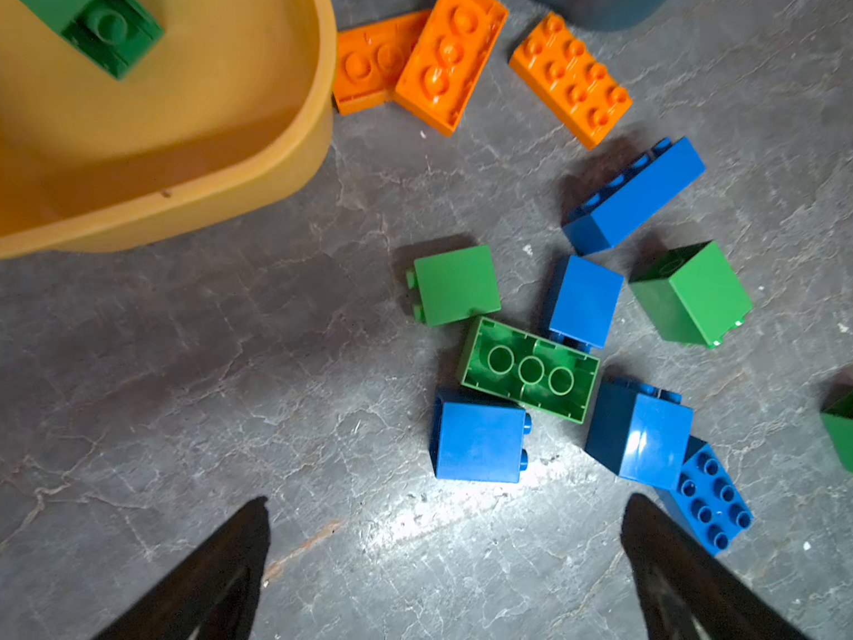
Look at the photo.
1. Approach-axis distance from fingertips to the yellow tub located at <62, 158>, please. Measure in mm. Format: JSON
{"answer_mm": 123}
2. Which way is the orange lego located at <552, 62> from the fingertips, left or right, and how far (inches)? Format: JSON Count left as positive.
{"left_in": -2.3}
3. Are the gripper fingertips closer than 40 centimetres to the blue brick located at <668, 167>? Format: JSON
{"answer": true}
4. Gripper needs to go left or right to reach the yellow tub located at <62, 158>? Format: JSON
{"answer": "left"}
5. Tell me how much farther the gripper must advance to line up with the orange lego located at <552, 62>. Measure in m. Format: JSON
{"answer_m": 0.169}
